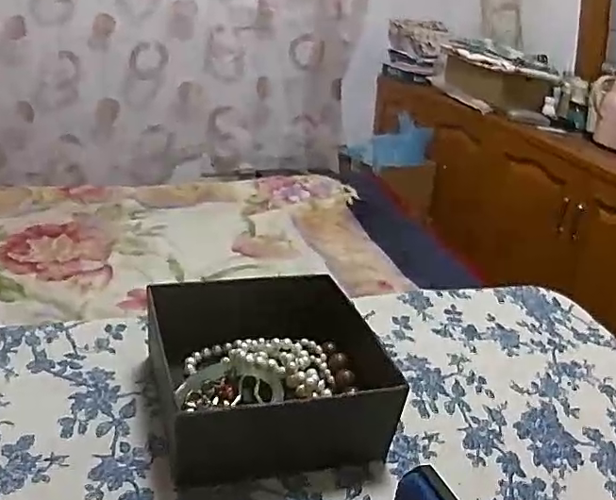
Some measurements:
Work out how far point (309, 157) is from the camera's viewpoint. I need it in m. 2.40
I want to know how far point (39, 131) is from the camera. I need it in m. 1.95
If I'm looking through this camera, how far away is point (449, 72)? I need it in m. 2.01
the depth at point (418, 80)? I need it in m. 2.24
